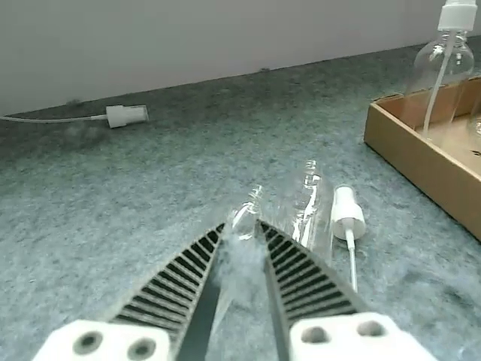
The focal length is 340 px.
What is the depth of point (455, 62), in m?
0.255
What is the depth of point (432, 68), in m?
0.262
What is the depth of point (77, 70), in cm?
39.0
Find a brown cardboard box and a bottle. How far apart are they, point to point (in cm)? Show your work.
Brown cardboard box: pixel (446, 173), depth: about 24.8 cm
Bottle: pixel (445, 62), depth: about 25.7 cm
Gap across the image: about 8.5 cm
Depth gap = 25.7 - 24.8 = 0.9 cm
Straight-line distance = sqrt(gap across the image^2 + depth gap^2) = sqrt(8.5^2 + 0.9^2) = 8.5 cm
